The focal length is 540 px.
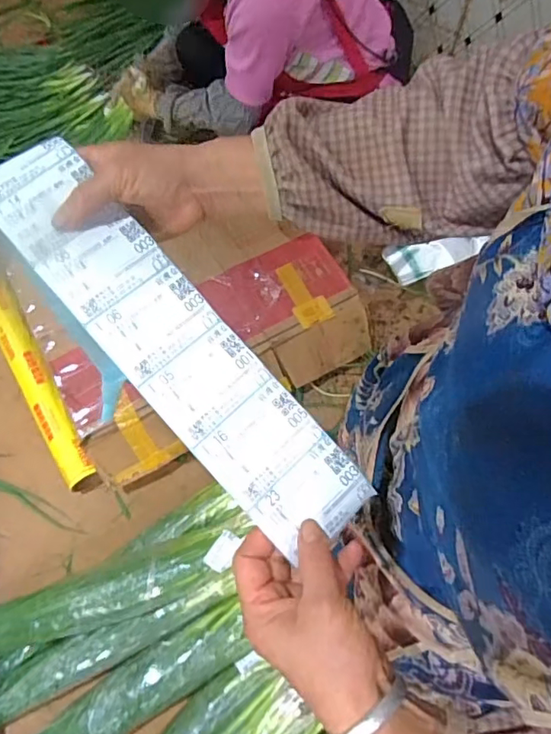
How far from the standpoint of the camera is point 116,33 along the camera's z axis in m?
1.403

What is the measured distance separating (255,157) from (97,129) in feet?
3.572

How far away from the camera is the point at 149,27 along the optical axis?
1.396 metres

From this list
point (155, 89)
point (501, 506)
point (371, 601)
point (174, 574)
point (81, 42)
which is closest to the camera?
point (501, 506)

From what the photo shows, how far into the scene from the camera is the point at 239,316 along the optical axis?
118.6 cm

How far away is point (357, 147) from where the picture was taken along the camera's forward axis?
1.119 feet

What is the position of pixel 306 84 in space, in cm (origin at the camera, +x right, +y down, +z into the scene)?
(6.5, -59.5, 107.1)

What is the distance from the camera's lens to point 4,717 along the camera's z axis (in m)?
1.052

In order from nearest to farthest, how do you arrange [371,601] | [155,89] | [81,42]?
[371,601]
[155,89]
[81,42]

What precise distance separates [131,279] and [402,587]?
1.078 feet

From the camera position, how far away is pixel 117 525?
119.7cm

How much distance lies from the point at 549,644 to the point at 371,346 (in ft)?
3.476

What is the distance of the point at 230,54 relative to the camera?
98.6 cm

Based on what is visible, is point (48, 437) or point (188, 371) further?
point (48, 437)

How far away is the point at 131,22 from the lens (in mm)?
1403

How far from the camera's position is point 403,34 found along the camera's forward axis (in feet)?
3.734

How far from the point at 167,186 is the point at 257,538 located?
0.233 meters

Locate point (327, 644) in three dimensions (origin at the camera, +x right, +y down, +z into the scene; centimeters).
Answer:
(2.8, 14.5, 30.2)

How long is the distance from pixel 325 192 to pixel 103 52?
1.413m

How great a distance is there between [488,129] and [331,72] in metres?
0.879

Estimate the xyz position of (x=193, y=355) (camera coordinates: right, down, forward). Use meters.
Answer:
(-0.054, -0.010, 0.353)

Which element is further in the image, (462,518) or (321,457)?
(321,457)

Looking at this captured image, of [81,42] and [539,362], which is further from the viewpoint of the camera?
[81,42]
